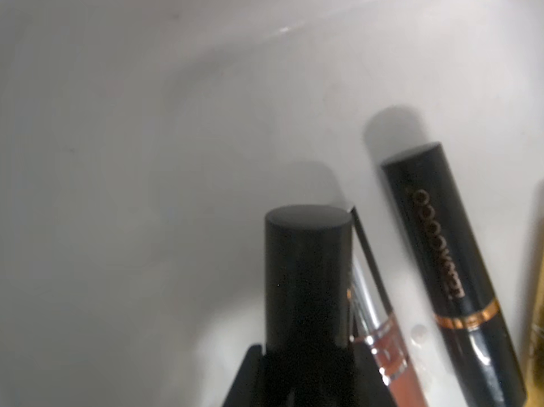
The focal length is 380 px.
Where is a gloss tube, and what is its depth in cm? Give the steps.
Pixel: (416, 170)
Edges: (429, 294), (487, 274)
Size in pixels = sqrt((487 - 429)^2 + (294 - 274)^2) = 61 px
Actual size: about 1.7 cm
Depth = focal length * actual size / size in pixels = 380 * 1.7 / 61 = 10.6 cm
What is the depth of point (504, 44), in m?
0.12
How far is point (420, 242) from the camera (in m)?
0.11
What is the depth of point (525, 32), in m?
0.12
